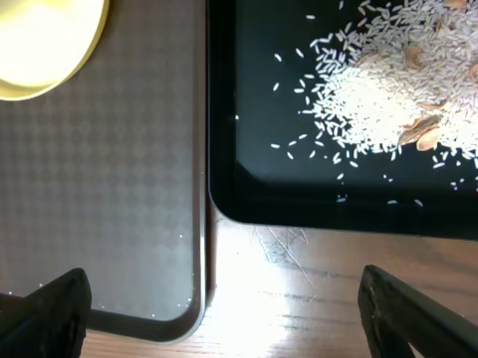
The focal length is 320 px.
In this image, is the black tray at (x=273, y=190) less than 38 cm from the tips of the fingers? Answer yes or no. Yes.
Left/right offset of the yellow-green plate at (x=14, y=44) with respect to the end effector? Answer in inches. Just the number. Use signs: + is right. -7
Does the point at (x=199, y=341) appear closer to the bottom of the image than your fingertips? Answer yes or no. Yes.
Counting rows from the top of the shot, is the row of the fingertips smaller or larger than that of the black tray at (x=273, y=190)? Larger.
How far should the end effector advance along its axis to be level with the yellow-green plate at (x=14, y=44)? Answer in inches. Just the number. 9
